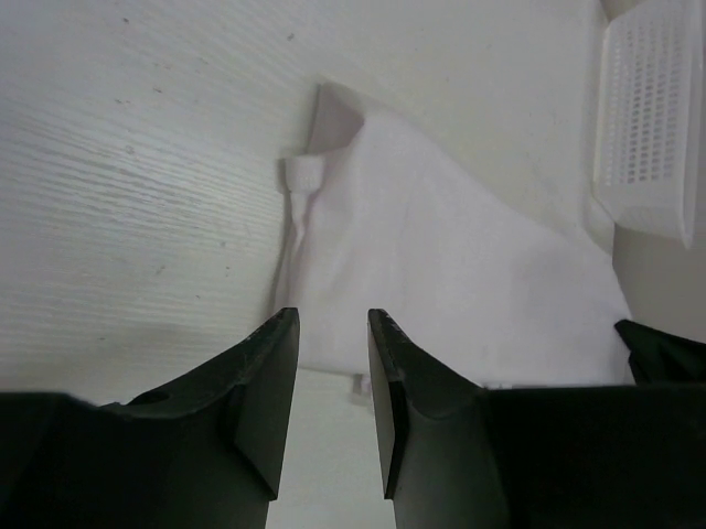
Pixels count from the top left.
- the surface at (618, 117) observed depth: 58.7 cm
- the surface at (385, 441) observed depth: 9.6 cm
- the surface at (222, 450) observed depth: 6.8 cm
- the surface at (239, 511) observed depth: 8.0 cm
- the surface at (351, 179) observed depth: 22.9 cm
- the surface at (414, 400) observed depth: 7.0 cm
- estimated depth of the surface at (303, 236): 21.4 cm
